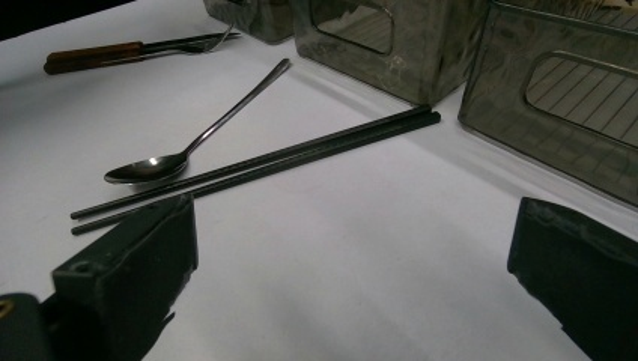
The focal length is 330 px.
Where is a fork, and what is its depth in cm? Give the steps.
Location: (65, 62)
Endpoints: (44, 66), (238, 35)
Size in pixels = √((238 − 44)² + (66 − 35)²) = 196 px
Real size ≈ 20.1 cm
Distance = focal length × real size ÷ size in pixels = 330 × 20.1 ÷ 196 = 33.8 cm
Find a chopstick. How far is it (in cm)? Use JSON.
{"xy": [417, 118], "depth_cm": 22.2}
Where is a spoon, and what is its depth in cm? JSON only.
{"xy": [151, 169], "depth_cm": 20.6}
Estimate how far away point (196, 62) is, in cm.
32.6
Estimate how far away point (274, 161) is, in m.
0.21
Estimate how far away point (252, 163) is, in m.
0.21
